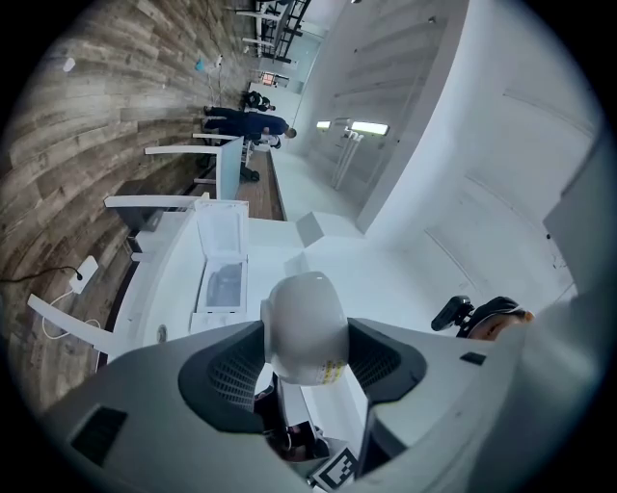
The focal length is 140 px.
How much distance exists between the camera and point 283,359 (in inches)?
3.50

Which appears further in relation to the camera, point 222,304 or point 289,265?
point 289,265

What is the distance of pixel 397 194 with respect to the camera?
115.2cm

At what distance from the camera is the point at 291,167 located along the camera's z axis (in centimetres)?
327.1

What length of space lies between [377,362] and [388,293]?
1.340 metres

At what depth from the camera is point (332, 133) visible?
3.276 meters

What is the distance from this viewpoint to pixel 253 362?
0.082 metres

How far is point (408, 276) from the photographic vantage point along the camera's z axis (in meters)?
1.442

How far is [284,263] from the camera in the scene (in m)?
1.256

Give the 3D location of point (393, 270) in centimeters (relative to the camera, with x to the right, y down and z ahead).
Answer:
(93.8, 26.0, 144.1)

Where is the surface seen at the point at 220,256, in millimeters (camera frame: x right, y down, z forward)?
(-487, 58, 741)

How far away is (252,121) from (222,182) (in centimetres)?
134.3

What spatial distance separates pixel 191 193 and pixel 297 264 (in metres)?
1.828

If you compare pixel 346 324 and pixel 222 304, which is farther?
pixel 222 304

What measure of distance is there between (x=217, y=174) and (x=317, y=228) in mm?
974

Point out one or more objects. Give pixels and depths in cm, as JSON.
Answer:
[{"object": "yellowish label", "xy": [334, 369], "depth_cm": 8.8}, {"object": "round white ceramic bowl", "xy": [304, 326], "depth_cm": 9.1}]

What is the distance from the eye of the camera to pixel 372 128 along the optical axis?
2.007 metres

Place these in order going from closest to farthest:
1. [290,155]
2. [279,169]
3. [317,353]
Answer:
1. [317,353]
2. [279,169]
3. [290,155]
